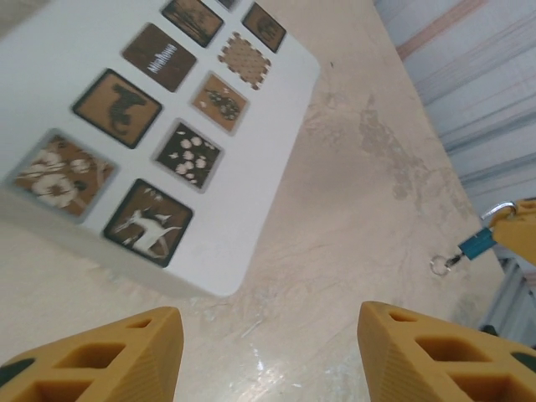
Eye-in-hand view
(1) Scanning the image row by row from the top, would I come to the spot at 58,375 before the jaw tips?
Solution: No.
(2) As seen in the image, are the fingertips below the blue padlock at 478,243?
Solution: Yes.
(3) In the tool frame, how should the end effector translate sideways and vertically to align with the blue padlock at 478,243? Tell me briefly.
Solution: It's 6.2 inches to the right and 2.5 inches down.
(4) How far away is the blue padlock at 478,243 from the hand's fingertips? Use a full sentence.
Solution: The straight-line distance between the gripper tips and the blue padlock at 478,243 is 8.5 inches.
